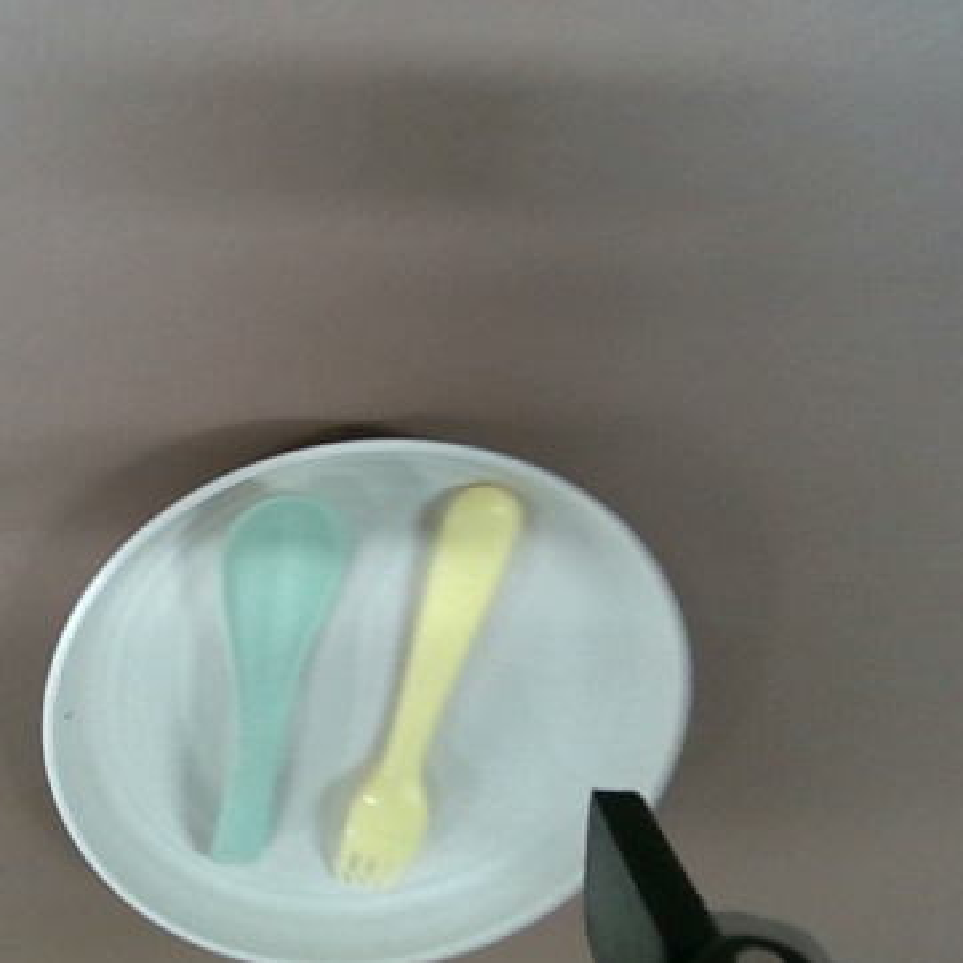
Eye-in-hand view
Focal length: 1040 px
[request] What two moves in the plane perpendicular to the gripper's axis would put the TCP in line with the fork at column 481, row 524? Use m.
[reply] right: 0.050 m / up: 0.029 m
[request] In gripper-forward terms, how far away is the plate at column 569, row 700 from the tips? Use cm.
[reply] about 17.9 cm
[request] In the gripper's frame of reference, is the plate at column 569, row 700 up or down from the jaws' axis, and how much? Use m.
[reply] down: 0.035 m
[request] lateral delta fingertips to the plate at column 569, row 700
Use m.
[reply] right: 0.084 m
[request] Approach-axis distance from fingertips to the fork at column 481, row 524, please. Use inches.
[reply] about 5.9 in
